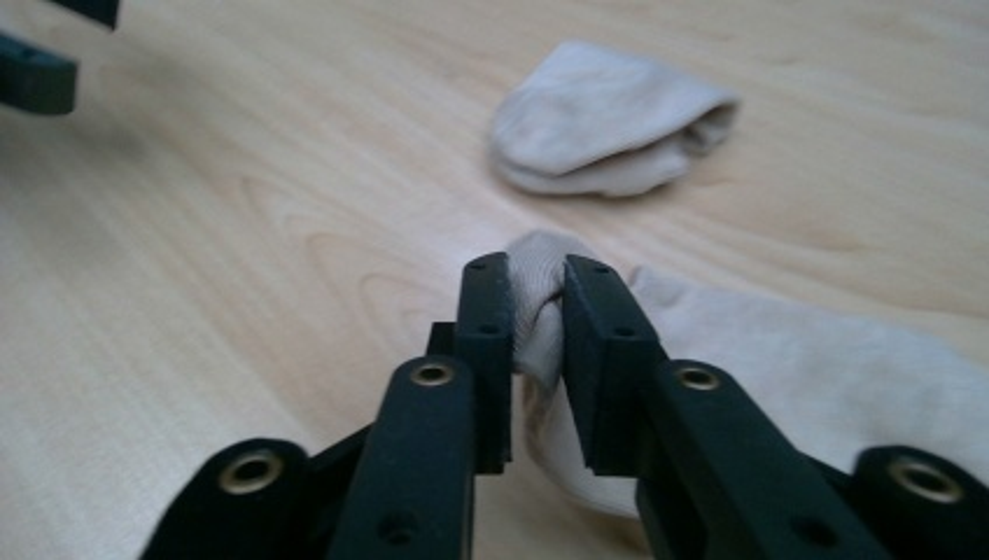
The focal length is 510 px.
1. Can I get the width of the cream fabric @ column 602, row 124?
It's about 3.3 inches across.
